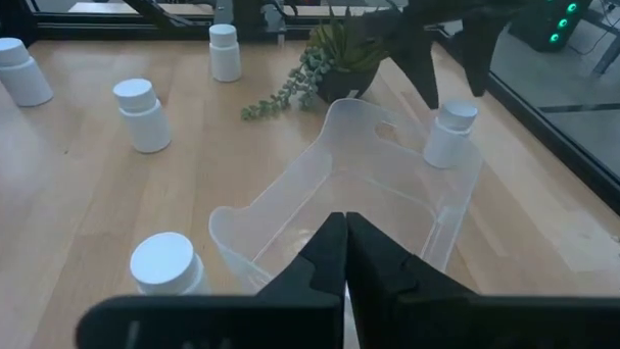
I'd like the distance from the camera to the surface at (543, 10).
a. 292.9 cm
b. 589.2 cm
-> a
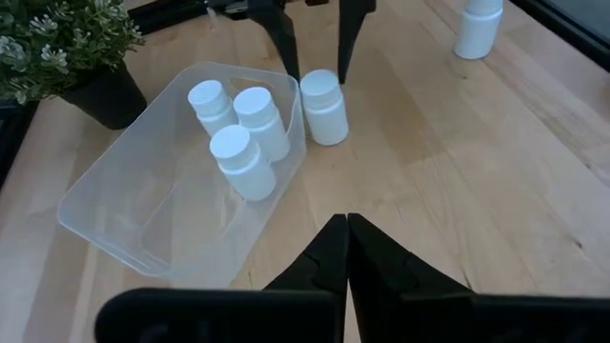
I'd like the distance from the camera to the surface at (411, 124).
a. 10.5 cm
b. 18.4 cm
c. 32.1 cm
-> c
